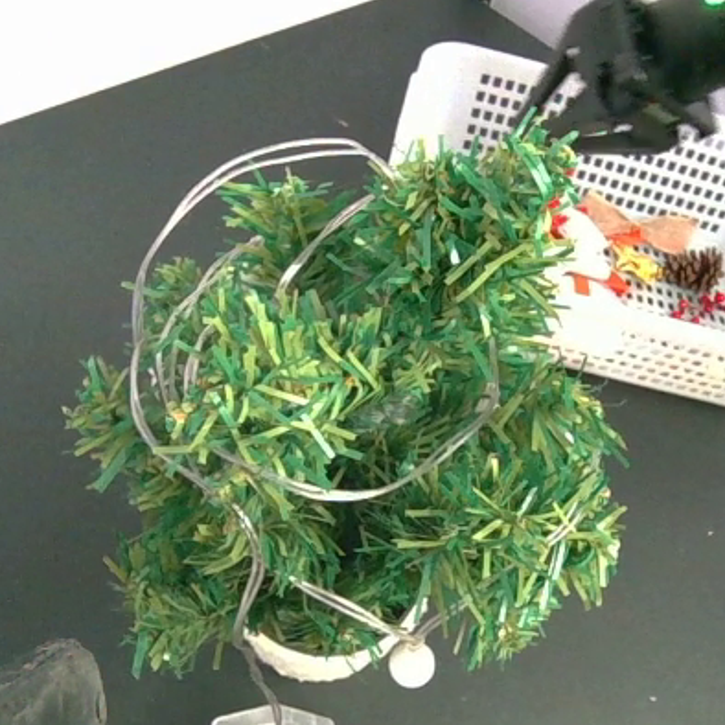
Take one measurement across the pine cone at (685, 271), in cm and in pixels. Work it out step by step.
Physical span ≈ 5.1 cm
Opposite edges: (665, 271), (722, 271)
Span in pixels = 722 − 665 = 57 px
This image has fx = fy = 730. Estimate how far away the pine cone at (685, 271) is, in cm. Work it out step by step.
Distance = focal length × physical span ÷ span in pixels = 730 × 5.1 ÷ 57 = 65.3 cm
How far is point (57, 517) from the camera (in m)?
0.41
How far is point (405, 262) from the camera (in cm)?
18.8
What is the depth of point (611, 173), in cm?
62.2
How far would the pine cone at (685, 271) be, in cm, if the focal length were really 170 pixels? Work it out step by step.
Distance = focal length × physical span ÷ span in pixels = 170 × 5.1 ÷ 57 = 15.2 cm
